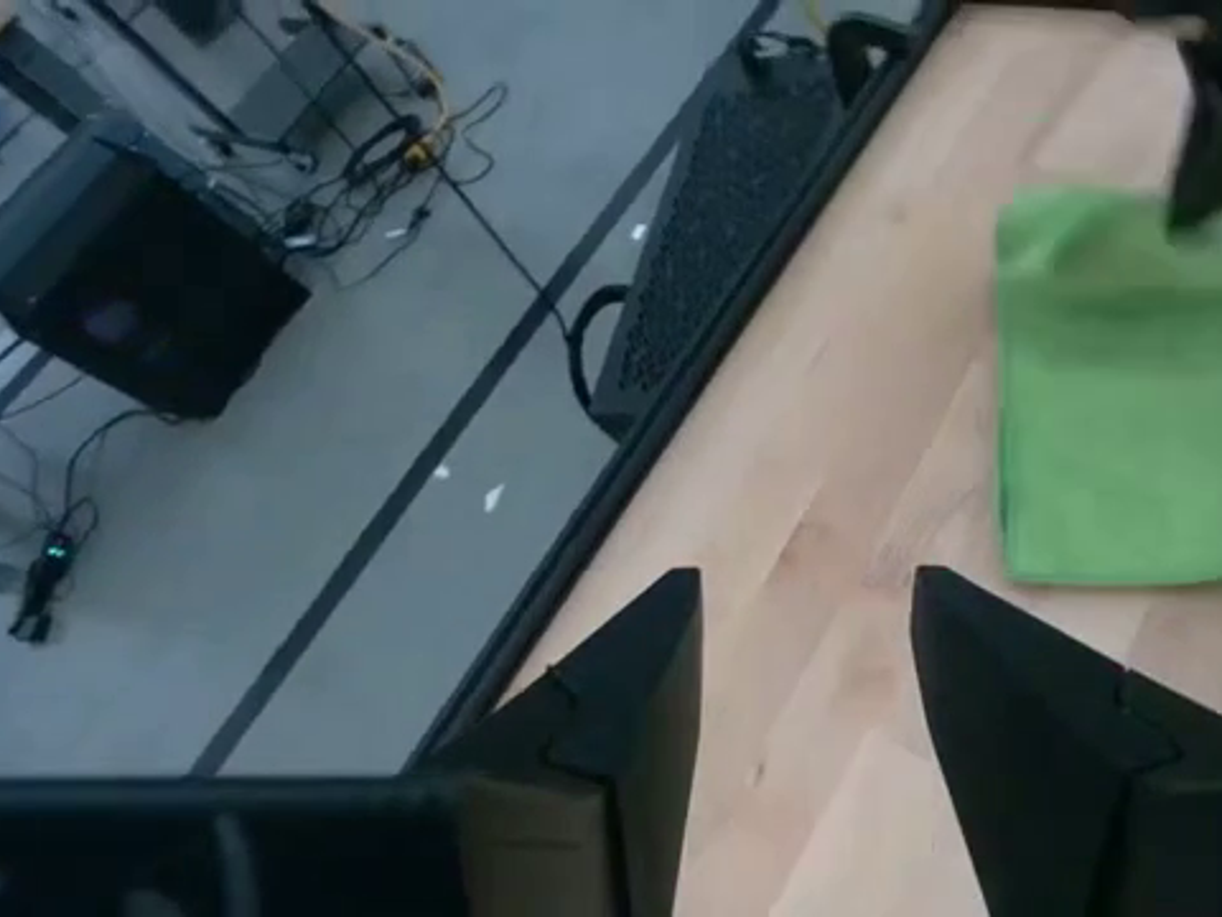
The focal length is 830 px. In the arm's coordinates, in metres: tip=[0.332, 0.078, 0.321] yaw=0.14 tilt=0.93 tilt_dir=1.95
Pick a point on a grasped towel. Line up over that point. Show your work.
Grasped towel: pixel (1149, 421)
Where the gripper would land: (973, 860)
Error right in the picture ≈ 0.125 m
Error up in the picture ≈ 0.213 m
Picture right, in the arm's axes = (cos(yaw), sin(yaw)) = (cos(0.14), sin(0.14)) = (0.990, 0.140)
Picture up, in the arm's axes = (-sin(yaw), cos(yaw)) = (-0.140, 0.990)
Move = error right × picture right + error up × picture up = 0.125 × (0.990, 0.140) + 0.213 × (-0.140, 0.990) = (0.094, 0.228) m
Target = tip + move = (0.332, 0.078) + (0.094, 0.228) = (0.426, 0.306) m
Length of the move = √(0.094² + 0.228²) = 0.247 m
Lined up to begin with (within 0.02 m)? 0.247 ≥ 0.02, so no
